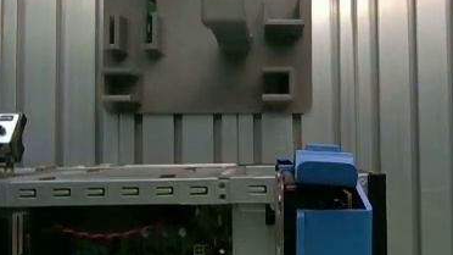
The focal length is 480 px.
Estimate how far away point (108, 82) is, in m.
0.44
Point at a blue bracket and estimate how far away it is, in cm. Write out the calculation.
Location: (331, 237)
Edge pixels: (296, 231), (371, 221)
Apparent size = √((371 - 296)² + (231 - 221)²) = 76 px
Actual size ≈ 2.0 cm
Depth = focal length × actual size / apparent size = 480 × 2.0 / 76 = 12.6 cm
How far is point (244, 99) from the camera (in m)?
0.48
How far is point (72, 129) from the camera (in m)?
0.48
